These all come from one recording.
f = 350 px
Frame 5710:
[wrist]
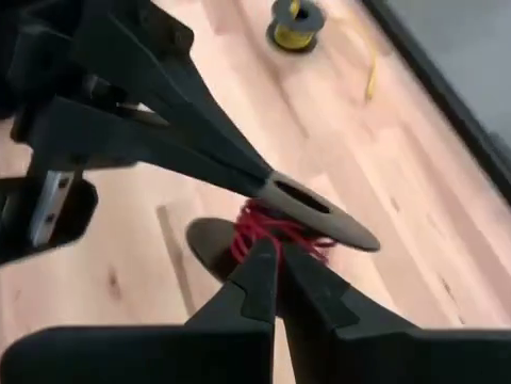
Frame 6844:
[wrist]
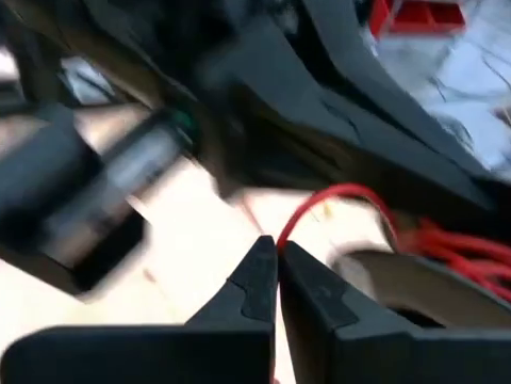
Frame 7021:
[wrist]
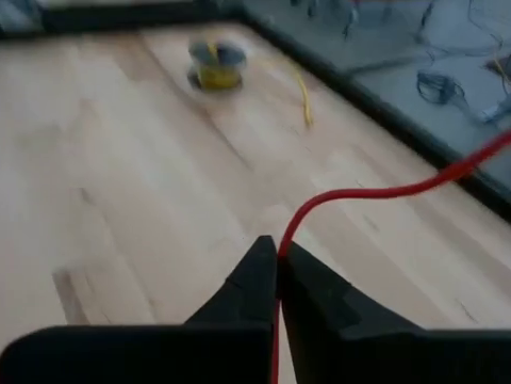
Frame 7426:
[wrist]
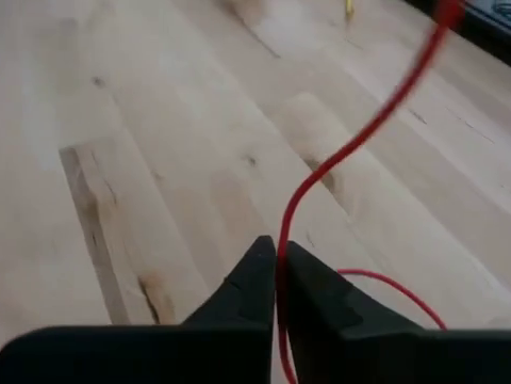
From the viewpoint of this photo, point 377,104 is 257 millimetres away.
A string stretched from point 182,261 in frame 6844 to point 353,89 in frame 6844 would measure 287 millimetres.
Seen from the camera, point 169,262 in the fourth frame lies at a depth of 168 millimetres.
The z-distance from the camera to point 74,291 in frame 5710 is 277 millimetres.
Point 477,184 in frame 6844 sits 90 millimetres from the camera.
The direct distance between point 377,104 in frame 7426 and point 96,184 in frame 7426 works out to 200 millimetres.
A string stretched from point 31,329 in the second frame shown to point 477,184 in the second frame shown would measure 320 millimetres.
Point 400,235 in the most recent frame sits 188 millimetres from the camera.
